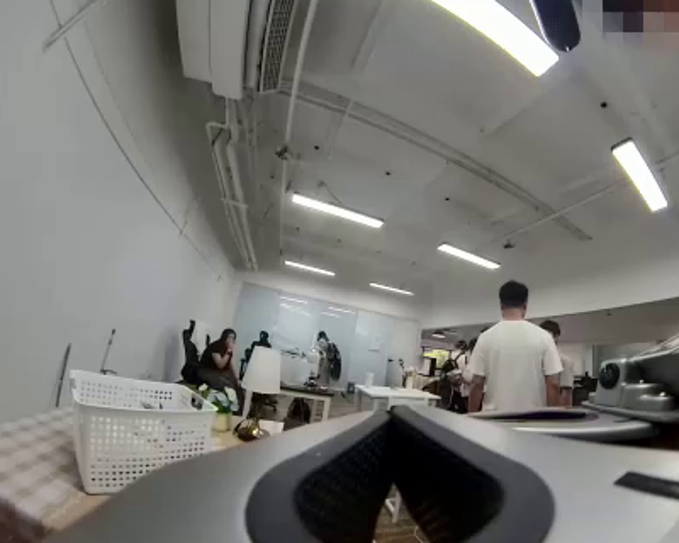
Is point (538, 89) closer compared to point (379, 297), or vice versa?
point (538, 89)

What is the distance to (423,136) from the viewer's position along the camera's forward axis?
2339mm

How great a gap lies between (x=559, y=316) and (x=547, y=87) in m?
3.717

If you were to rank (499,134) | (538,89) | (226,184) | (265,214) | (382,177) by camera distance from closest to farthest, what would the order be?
1. (538,89)
2. (499,134)
3. (226,184)
4. (382,177)
5. (265,214)

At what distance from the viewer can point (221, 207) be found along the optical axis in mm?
4243

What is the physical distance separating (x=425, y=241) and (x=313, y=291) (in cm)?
288.5

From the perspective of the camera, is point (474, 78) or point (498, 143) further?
point (498, 143)

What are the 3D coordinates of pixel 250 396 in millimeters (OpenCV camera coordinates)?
(-826, 1099, 2144)

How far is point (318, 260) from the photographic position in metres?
6.415

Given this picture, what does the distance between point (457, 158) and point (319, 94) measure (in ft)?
5.174

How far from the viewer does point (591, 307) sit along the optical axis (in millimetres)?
2793

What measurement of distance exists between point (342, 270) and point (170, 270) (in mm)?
3983

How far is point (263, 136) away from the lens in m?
3.312

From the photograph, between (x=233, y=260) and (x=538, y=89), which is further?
(x=233, y=260)

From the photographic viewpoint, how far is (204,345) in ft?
11.786

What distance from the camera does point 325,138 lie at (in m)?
3.102

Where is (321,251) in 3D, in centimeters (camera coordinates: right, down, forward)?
(-45.2, -49.5, 647.5)

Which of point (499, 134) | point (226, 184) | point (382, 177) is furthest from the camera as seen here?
point (382, 177)

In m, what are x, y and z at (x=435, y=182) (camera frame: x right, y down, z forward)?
(1.334, -1.297, 3.371)

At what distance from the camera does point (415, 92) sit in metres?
2.012

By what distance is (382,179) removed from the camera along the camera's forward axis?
142.79 inches

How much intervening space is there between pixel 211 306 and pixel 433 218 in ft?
15.166

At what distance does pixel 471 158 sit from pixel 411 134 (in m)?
0.765
